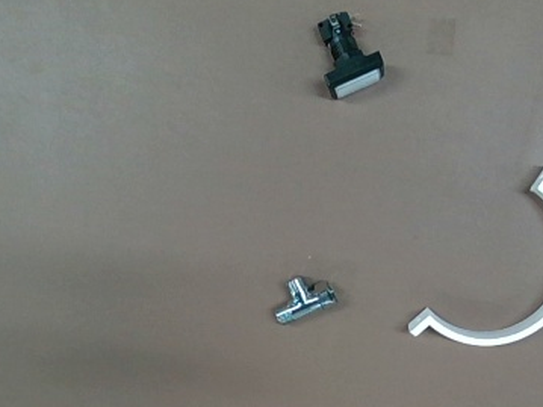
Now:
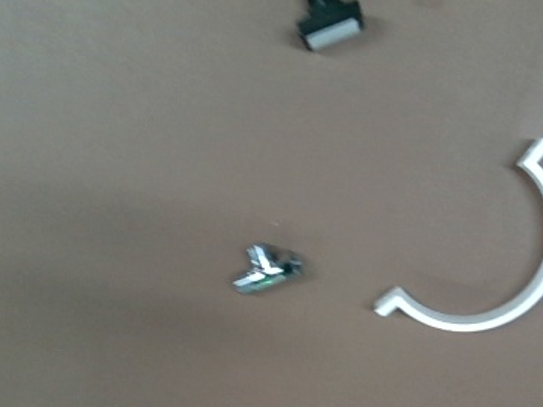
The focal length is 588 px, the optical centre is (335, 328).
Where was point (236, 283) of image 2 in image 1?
[277, 314]
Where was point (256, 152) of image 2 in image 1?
[289, 192]
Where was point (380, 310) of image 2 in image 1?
[412, 331]
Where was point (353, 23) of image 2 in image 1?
[375, 72]
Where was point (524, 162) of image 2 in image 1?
[536, 187]
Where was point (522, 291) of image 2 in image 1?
[542, 305]
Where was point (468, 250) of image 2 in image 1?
[489, 270]
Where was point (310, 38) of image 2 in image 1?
[336, 87]
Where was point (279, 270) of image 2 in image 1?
[316, 299]
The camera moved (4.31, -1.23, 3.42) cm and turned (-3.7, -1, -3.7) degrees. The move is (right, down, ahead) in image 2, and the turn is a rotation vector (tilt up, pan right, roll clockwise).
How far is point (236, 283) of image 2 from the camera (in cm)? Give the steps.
Match in image 1: (277, 314)
Lens distortion: small
With the camera's turn undone = (277, 314) rotated by (3.7, 1, 3.7) degrees = (289, 273)
Shift in x = 289 - 236 = 53 px
Pixels from centre = 289 - 335 = -46 px
Depth = (focal length * move right - pixels from centre * move ahead) / shift = (588 * 4.31 - (-46) * 3.42) / 53 = (2534.28 - (-157.32)) / 53 = 2691.6 / 53 = 50.8 cm
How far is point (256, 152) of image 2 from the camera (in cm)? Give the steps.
Match in image 1: (289, 192)
Lens distortion: small
With the camera's turn undone = (289, 192) rotated by (3.7, 1, 3.7) degrees = (309, 149)
Shift in x = 309 - 256 = 53 px
Pixels from centre = 309 - 335 = -26 px
Depth = (focal length * move right - pixels from centre * move ahead) / shift = (588 * 4.31 - (-26) * 3.42) / 53 = (2534.28 - (-88.92)) / 53 = 2623.2 / 53 = 49.5 cm
